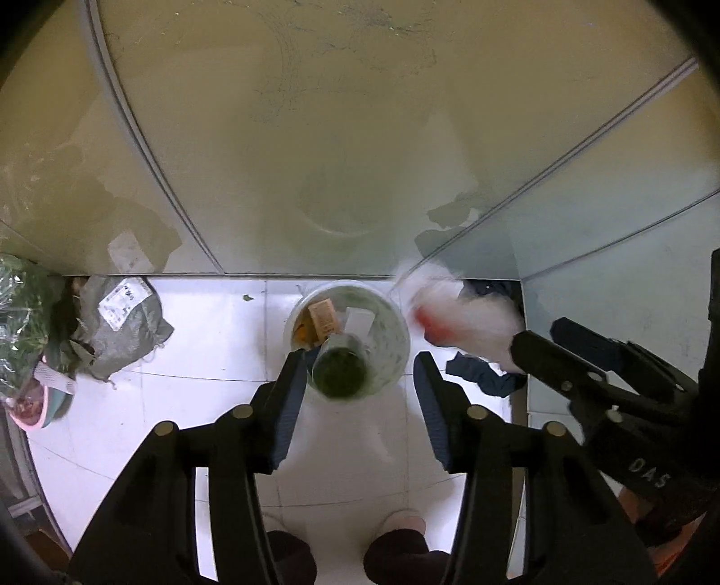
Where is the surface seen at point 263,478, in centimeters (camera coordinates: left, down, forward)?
(19.4, 37.2, 43.3)

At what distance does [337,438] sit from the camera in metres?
0.491

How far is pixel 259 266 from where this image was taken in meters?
0.447

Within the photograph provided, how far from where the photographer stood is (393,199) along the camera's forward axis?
26.2 cm

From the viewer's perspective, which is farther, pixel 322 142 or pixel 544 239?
pixel 544 239

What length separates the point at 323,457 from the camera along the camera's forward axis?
0.474 meters

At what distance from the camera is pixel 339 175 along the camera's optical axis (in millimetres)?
220

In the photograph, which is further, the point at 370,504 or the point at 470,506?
the point at 370,504

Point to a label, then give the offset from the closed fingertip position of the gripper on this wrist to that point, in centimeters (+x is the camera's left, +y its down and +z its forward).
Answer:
[124, 301], offset (45.8, -1.4, 26.3)

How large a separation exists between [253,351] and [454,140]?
47.7 cm

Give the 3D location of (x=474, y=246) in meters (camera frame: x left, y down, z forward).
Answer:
(-0.173, -0.068, 0.394)

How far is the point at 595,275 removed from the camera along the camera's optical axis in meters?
0.394

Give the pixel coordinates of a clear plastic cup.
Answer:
(353, 342)

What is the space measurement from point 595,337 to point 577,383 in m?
0.074

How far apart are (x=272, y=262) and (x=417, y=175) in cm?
29.1

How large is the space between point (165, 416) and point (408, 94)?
2.049ft

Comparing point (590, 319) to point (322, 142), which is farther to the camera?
point (590, 319)

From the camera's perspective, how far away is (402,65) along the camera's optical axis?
0.112 m

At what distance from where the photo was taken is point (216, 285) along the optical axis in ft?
1.644
